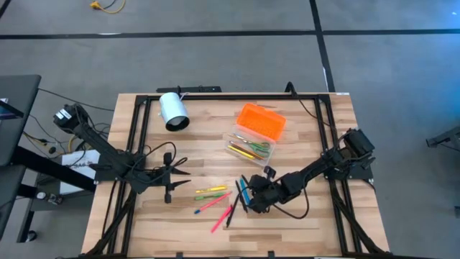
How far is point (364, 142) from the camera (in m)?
0.657
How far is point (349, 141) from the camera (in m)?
0.679
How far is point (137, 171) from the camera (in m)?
0.787
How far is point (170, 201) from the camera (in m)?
0.815
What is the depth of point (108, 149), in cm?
77.0
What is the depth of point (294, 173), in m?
0.759
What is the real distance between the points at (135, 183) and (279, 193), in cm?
47.6
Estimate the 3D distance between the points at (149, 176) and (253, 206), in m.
0.400
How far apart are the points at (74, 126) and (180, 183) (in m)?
0.410
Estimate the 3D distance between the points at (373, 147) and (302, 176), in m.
0.219
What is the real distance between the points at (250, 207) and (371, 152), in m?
0.460
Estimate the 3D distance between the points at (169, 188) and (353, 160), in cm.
61.5
